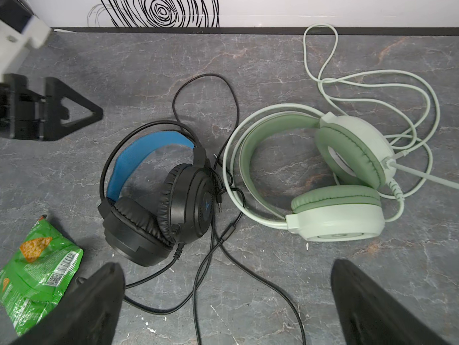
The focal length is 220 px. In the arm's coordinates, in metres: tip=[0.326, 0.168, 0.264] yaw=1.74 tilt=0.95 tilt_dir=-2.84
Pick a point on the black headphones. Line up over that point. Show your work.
Black headphones: at (141, 233)
Going straight down, the gripper lands at: (256, 266)
Gap right in the picture ≈ -0.130 m
Gap up in the picture ≈ 0.035 m
Picture right, in the arm's axes = (cos(yaw), sin(yaw)) = (cos(1.74), sin(1.74)) = (-0.168, 0.986)
Picture up, in the arm's axes = (-sin(yaw), cos(yaw)) = (-0.986, -0.168)
Move = gap right × picture right + gap up × picture up = -0.130 × (-0.168, 0.986) + 0.035 × (-0.986, -0.168) = (-0.013, -0.134) m
Goal = tip + move = (0.326, 0.168) + (-0.013, -0.134) = (0.313, 0.034) m
Distance to move = √((-0.013)² + (-0.134)²) = 0.135 m
Lined up before moving (within 0.02 m)? 0.135 ≥ 0.02, so no
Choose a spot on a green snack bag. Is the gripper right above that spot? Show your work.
Green snack bag: at (29, 287)
Going straight down, the gripper lands at: (256, 266)
Gap right in the picture ≈ -0.321 m
Gap up in the picture ≈ -0.021 m
Picture right, in the arm's axes = (cos(yaw), sin(yaw)) = (cos(1.74), sin(1.74)) = (-0.168, 0.986)
Picture up, in the arm's axes = (-sin(yaw), cos(yaw)) = (-0.986, -0.168)
Move = gap right × picture right + gap up × picture up = -0.321 × (-0.168, 0.986) + (-0.021) × (-0.986, -0.168) = (0.075, -0.313) m
Goal = tip + move = (0.326, 0.168) + (0.075, -0.313) = (0.401, -0.145) m
Distance to move = √(0.075² + (-0.313)²) = 0.322 m
Lined up (within 0.02 m)? 0.322 ≥ 0.02, so no
